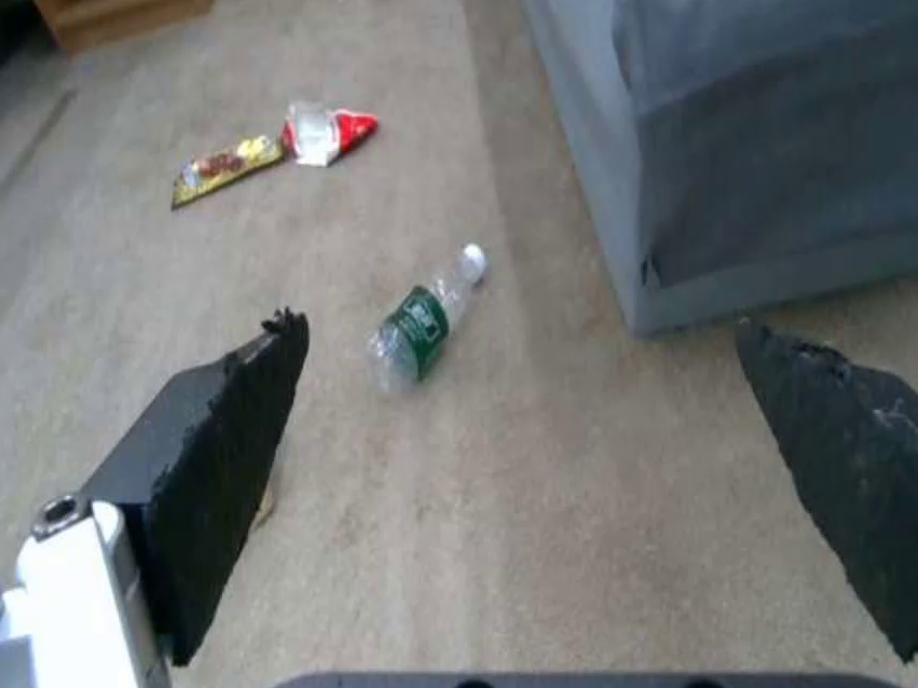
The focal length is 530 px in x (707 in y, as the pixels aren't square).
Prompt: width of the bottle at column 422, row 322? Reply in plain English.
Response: Best guess: 61 millimeters.

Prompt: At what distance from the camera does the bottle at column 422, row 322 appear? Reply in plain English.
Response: It's about 576 millimeters away.

